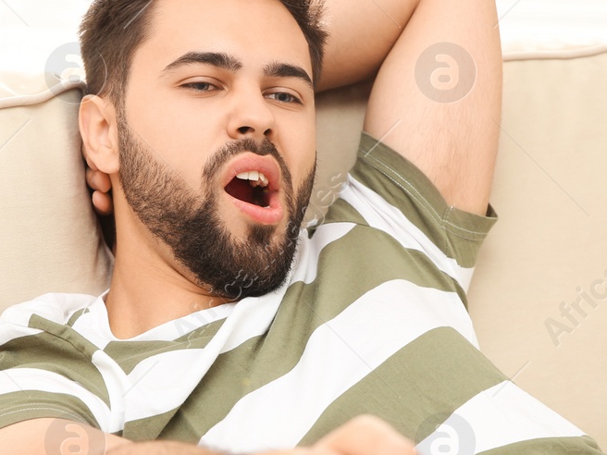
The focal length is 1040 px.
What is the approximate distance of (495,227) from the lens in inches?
50.4

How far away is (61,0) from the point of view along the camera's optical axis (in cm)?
230

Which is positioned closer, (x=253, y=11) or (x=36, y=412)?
(x=36, y=412)

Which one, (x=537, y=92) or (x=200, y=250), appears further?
(x=537, y=92)

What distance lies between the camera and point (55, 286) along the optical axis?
112 cm

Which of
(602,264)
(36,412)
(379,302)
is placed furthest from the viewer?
(602,264)

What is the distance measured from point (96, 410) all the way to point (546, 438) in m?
0.41

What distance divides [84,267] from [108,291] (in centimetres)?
4

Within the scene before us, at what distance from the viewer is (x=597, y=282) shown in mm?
1285

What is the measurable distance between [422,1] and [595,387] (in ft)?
1.72

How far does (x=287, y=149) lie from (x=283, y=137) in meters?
0.01

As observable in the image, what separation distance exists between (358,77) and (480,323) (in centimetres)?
35

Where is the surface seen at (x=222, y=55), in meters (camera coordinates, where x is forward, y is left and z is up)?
(1.13, 0.09, 0.19)

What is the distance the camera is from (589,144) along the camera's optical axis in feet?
4.37

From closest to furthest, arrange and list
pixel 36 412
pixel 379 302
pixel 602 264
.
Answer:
pixel 36 412 → pixel 379 302 → pixel 602 264

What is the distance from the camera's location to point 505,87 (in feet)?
4.41

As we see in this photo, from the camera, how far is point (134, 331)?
109 cm

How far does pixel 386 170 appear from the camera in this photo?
3.88 ft

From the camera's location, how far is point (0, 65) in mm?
1246

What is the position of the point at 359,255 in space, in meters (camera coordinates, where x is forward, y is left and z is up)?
(1.12, -0.06, -0.03)

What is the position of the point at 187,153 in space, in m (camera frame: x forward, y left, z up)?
(1.10, 0.12, 0.08)

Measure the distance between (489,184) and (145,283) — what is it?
1.39 ft

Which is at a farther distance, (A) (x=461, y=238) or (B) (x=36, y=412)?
(A) (x=461, y=238)
